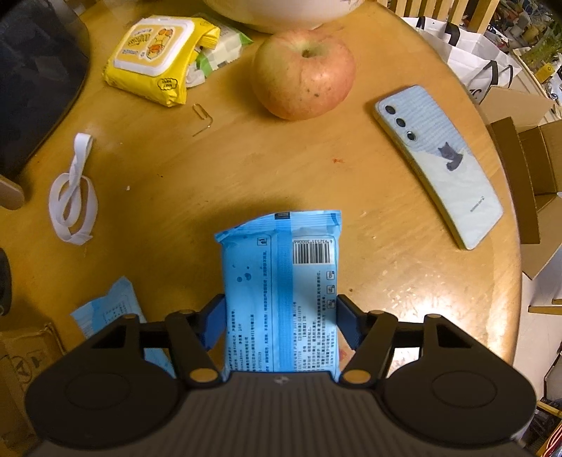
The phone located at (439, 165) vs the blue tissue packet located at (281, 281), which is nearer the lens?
The blue tissue packet.
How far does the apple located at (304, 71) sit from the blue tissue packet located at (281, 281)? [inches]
5.0 in.
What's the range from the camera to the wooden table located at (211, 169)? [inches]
7.8 in.
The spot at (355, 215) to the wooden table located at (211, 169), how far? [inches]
4.7 in.
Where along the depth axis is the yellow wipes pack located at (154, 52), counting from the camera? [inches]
6.4 in.
